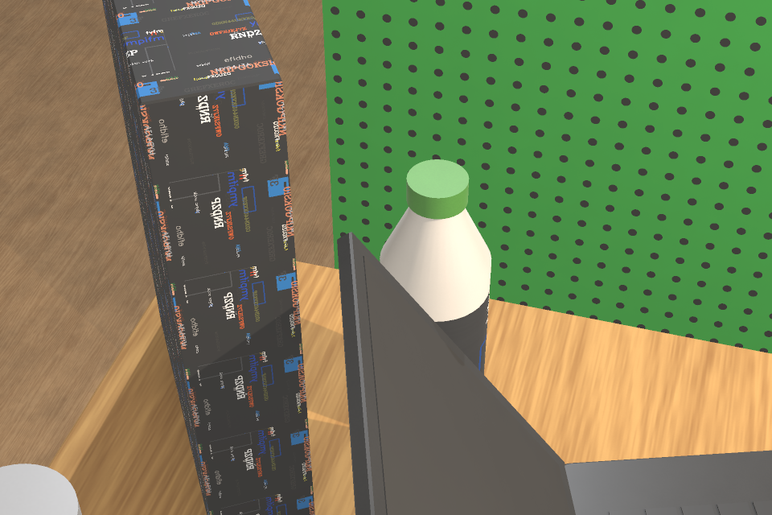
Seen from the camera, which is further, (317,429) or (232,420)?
(317,429)

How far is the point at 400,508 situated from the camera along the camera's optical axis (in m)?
0.448

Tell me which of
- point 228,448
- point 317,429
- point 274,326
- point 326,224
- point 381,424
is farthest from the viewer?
point 326,224

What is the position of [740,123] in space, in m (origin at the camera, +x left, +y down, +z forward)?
(-0.289, -0.109, 0.999)

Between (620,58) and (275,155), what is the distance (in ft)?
1.904

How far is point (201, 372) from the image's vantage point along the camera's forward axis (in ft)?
1.768

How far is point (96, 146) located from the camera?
2.273m

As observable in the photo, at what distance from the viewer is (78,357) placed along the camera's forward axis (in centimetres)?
187.4

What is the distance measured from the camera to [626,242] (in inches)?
43.85

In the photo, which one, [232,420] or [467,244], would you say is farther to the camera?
[467,244]

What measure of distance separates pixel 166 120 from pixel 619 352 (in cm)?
37.8

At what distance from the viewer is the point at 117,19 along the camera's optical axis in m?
0.485

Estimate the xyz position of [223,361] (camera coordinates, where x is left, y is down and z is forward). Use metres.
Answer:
(0.072, 0.046, 0.538)

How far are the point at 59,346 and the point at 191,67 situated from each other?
1511 millimetres

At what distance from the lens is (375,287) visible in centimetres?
53.2

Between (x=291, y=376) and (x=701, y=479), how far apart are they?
0.239 meters

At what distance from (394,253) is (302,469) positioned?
0.116 metres

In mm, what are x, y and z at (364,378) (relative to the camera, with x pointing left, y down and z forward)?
(8, 47, 477)

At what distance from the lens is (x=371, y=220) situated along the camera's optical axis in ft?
3.890

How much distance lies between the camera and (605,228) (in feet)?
3.641

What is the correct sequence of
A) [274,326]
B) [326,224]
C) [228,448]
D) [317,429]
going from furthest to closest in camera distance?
1. [326,224]
2. [317,429]
3. [228,448]
4. [274,326]

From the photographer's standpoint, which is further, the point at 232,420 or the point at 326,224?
the point at 326,224

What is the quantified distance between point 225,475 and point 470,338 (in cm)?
14.2
